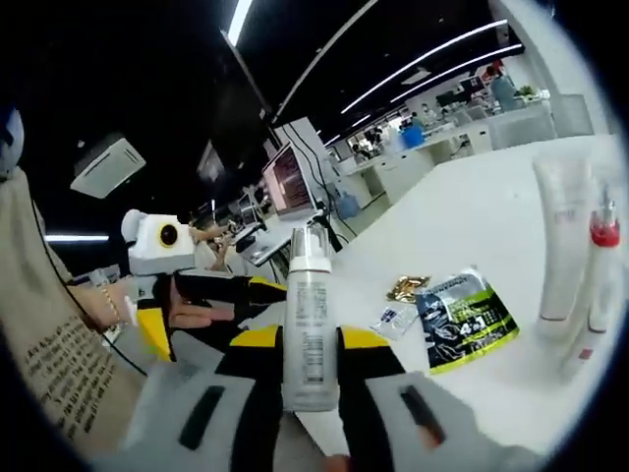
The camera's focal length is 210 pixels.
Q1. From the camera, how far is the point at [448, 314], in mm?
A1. 221

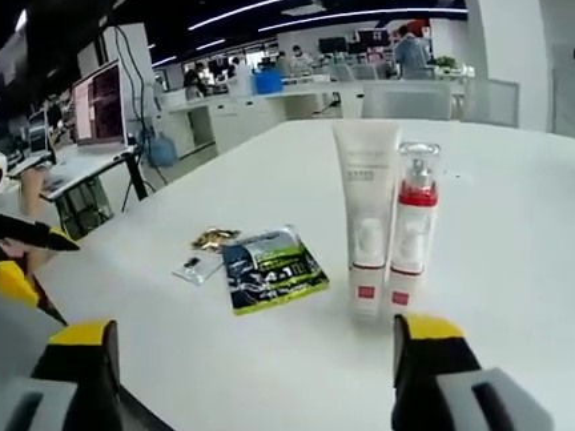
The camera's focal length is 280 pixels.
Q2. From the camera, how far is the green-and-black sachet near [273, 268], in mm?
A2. 369

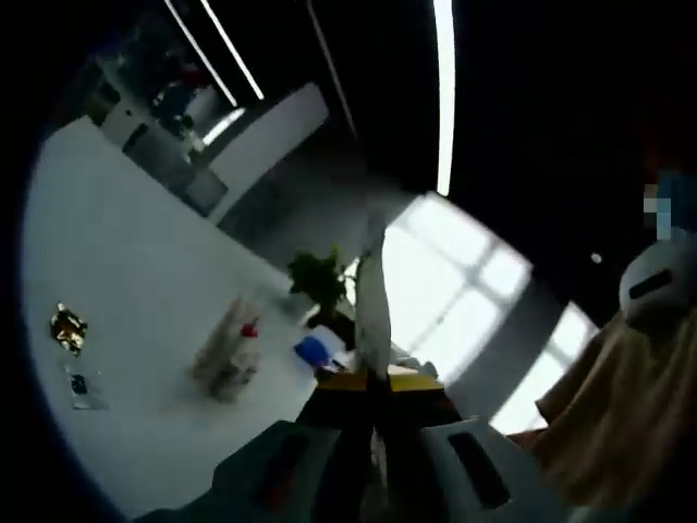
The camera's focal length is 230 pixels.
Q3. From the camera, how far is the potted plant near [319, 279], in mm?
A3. 1108

